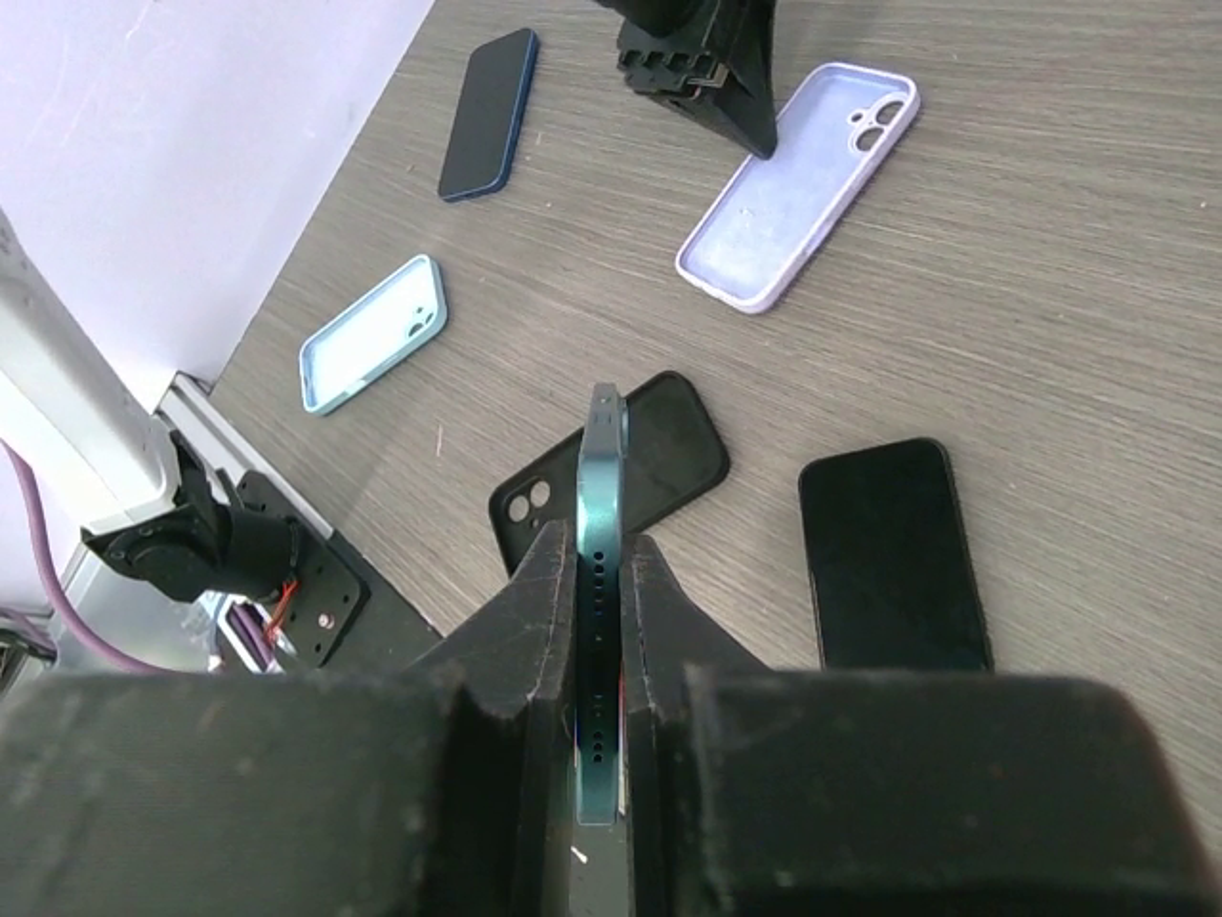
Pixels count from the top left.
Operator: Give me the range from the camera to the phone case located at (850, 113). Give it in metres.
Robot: 0.423 m, roughly.
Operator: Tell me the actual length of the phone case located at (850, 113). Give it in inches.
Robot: Looks like 6.1 in.
